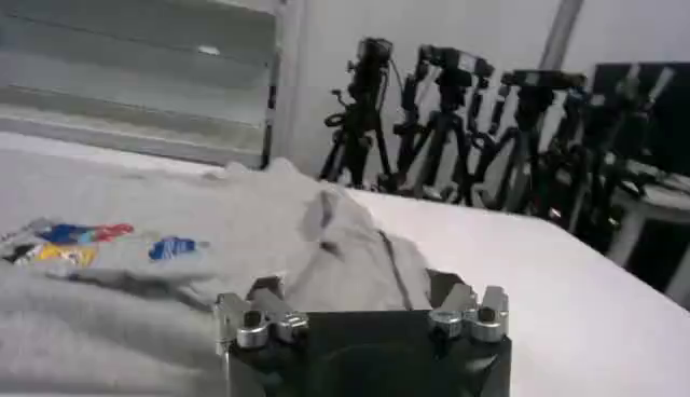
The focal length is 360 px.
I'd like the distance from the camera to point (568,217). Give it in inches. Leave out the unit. 46.3
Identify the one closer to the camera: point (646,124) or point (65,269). point (65,269)
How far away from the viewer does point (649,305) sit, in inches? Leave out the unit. 13.5
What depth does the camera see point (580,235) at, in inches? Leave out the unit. 45.2
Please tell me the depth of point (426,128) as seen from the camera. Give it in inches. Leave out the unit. 42.1
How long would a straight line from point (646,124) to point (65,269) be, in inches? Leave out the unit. 54.1
